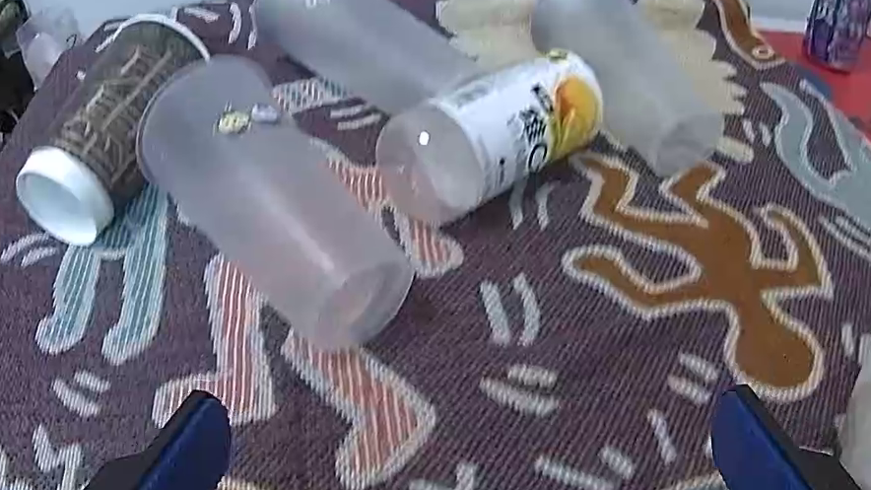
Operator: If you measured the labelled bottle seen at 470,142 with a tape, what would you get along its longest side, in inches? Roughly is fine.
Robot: 5 inches
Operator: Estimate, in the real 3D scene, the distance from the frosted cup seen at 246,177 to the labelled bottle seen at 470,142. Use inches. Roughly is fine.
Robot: 4 inches
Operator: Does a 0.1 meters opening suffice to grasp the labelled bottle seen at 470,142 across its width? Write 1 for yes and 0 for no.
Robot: 1
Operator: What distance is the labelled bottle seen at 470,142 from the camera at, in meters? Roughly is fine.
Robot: 0.30 meters
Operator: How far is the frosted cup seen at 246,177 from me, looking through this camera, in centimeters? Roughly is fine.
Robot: 26 centimeters
